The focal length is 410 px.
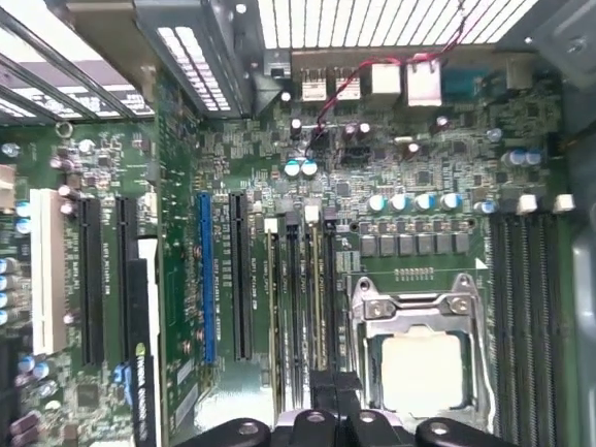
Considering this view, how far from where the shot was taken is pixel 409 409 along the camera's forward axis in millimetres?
215

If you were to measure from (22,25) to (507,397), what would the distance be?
0.275m

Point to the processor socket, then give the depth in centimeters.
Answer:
[422, 366], 21.6 centimeters

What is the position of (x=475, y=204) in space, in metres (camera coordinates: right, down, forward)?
(0.100, -0.010, 0.227)

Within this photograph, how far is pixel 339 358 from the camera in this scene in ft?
0.727

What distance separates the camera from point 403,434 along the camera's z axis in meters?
0.108

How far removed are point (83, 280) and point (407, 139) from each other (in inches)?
7.60

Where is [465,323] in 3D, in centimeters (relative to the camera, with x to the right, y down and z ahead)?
(9.2, 5.5, 21.8)

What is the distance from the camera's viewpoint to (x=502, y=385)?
0.219m

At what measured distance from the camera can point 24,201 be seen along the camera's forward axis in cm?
22.4

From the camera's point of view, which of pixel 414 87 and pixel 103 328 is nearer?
pixel 414 87

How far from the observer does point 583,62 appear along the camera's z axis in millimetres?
170

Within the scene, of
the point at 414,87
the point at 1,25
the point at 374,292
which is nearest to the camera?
the point at 1,25

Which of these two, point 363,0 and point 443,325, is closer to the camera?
point 363,0

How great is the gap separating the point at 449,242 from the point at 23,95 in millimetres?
225

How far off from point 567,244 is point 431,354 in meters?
0.100

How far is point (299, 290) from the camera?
22.4cm

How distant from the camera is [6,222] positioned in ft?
0.743

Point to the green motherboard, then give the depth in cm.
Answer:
[392, 176], 22.9 cm
